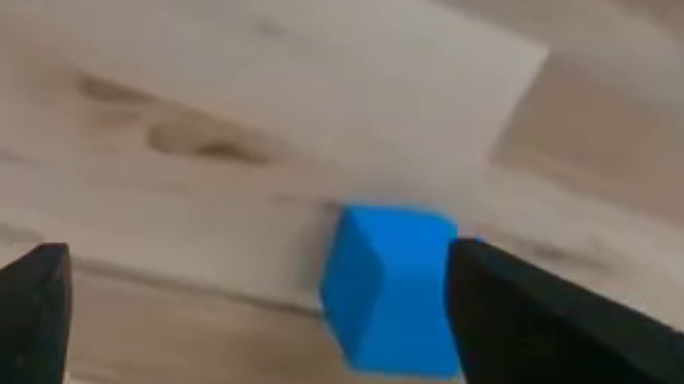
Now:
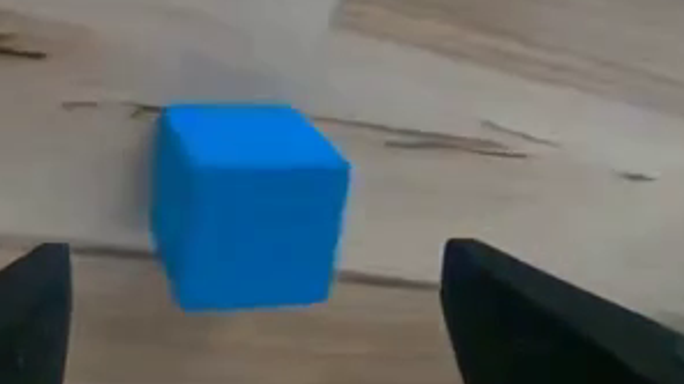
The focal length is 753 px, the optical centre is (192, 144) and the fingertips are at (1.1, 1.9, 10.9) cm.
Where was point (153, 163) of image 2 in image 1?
[332, 245]
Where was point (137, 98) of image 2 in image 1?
[328, 198]
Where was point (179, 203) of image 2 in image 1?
[346, 277]
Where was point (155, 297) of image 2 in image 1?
[323, 348]
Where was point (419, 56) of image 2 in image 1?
[553, 188]
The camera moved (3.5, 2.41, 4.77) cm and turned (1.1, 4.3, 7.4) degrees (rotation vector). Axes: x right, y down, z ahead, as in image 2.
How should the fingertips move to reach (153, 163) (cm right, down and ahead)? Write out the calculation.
Same point in image 1: (332, 245)
Lens distortion: small
Corrected for the turn = (332, 245) rotated by (-1.1, -4.3, -7.4) degrees = (287, 243)
Shift in x = 287 − 153 = 134 px
Pixels from centre = 287 − 192 = 95 px
Depth = (focal length × move right − pixels from centre × move ahead) / shift = (753 × 3.5 − 95 × 4.77) / 134 = (2635.5 − 453.15) / 134 = 2182.35 / 134 = 16.3 cm
Right of the camera = (x − centre x) × depth / focal length = (153 − 192) × 16.3 / 753 = -0.8 cm
Down from the camera = (y − centre y) × depth / focal length = (163 − 144) × 16.3 / 753 = 0.4 cm
Offset = (right, down, depth) − fingertips = (-0.8, 0.4, 16.3) − (1.1, 1.9, 10.9) = (-1.9, -1.5, 5.4) cm
Would the fingertips close on that exact spot? no
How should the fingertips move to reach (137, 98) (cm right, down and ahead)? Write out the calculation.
Same point in image 1: (328, 198)
Lens distortion: small
Corrected for the turn = (328, 198) rotated by (-1.1, -4.3, -7.4) degrees = (277, 198)
Shift in x = 277 − 137 = 140 px
Pixels from centre = 277 − 192 = 85 px
Depth = (focal length × move right − pixels from centre × move ahead) / shift = (753 × 3.5 − 85 × 4.77) / 140 = (2635.5 − 405.45) / 140 = 2230.05 / 140 = 15.9 cm
Right of the camera = (x − centre x) × depth / focal length = (137 − 192) × 15.9 / 753 = -1.2 cm
Down from the camera = (y − centre y) × depth / focal length = (98 − 144) × 15.9 / 753 = -1.0 cm
Offset = (right, down, depth) − fingertips = (-1.2, -1.0, 15.9) − (1.1, 1.9, 10.9) = (-2.3, -2.9, 5.0) cm
Would the fingertips close on that exact spot? no
